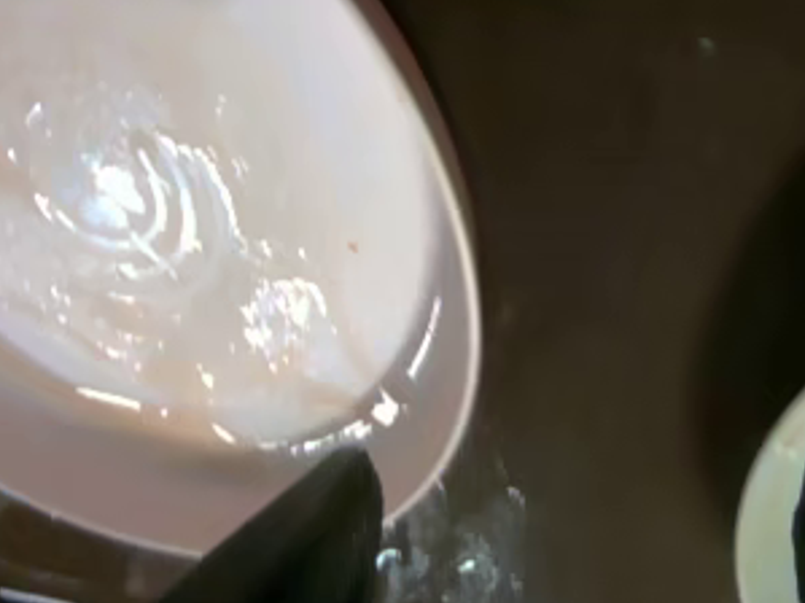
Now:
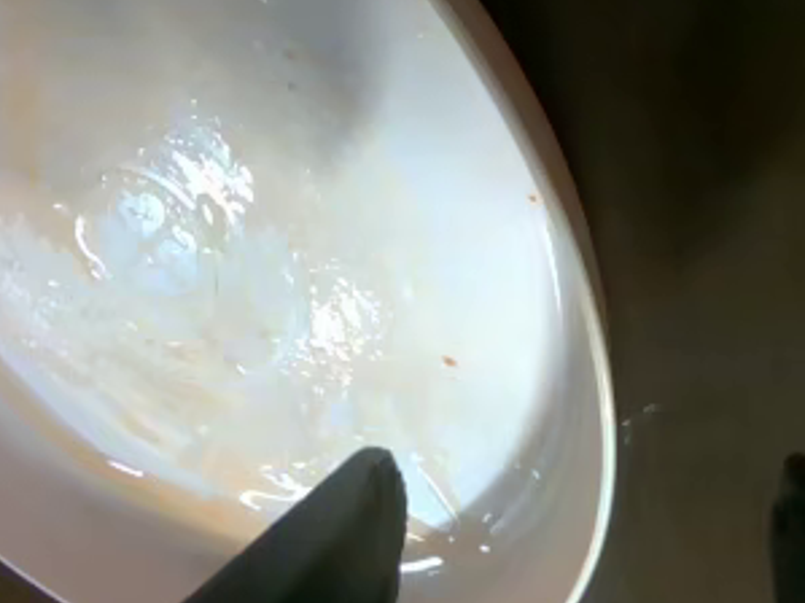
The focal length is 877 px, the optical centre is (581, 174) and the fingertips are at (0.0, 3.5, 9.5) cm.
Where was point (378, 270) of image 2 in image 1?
[283, 177]
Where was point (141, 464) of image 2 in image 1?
[107, 386]
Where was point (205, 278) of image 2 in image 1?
[144, 206]
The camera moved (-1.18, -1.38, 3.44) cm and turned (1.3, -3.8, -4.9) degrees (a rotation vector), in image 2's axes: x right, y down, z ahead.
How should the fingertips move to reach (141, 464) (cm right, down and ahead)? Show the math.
Match in image 1: (107, 386)
Lens distortion: small
With the camera's turn undone = (107, 386) rotated by (-1.3, 3.8, 4.9) degrees = (161, 362)
Shift in y = 362 − 464 = -102 px
Pixels from centre = 362 − 174 = 188 px
Depth = (focal length × move down − pixels from centre × move ahead) ÷ shift = (877 × (-1.38) − 188 × 3.44) ÷ (-102) = (-1210.26 − 646.72) ÷ (-102) = -1856.98 ÷ (-102) = 18.2 cm
Right of the camera = (x − centre x) × depth ÷ focal length = (141 − 581) × 18.2 ÷ 877 = -9.1 cm
Down from the camera = (y − centre y) × depth ÷ focal length = (464 − 174) × 18.2 ÷ 877 = 6.0 cm
From the fingertips = (right, down, depth) − fingertips = (-9.1, 6.0, 18.2) − (0.0, 3.5, 9.5) = (-9.1, 2.5, 8.7) cm
Between the fingers? no
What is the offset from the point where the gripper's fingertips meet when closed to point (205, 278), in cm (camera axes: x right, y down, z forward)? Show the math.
Match in image 1: (144, 206)
Lens distortion: small
With the camera's turn undone = (144, 206) rotated by (-1.3, 3.8, 4.9) degrees = (212, 191)
Shift in y = 191 − 278 = -87 px
Pixels from centre = 191 − 174 = 17 px
Depth = (focal length × move down − pixels from centre × move ahead) ÷ shift = (877 × (-1.38) − 17 × 3.44) ÷ (-87) = (-1210.26 − 58.48) ÷ (-87) = -1268.74 ÷ (-87) = 14.6 cm
Right of the camera = (x − centre x) × depth ÷ focal length = (205 − 581) × 14.6 ÷ 877 = -6.3 cm
Down from the camera = (y − centre y) × depth ÷ focal length = (278 − 174) × 14.6 ÷ 877 = 1.7 cm
From the fingertips = (right, down, depth) − fingertips = (-6.3, 1.7, 14.6) − (0.0, 3.5, 9.5) = (-6.3, -1.8, 5.1) cm
Between the fingers? no
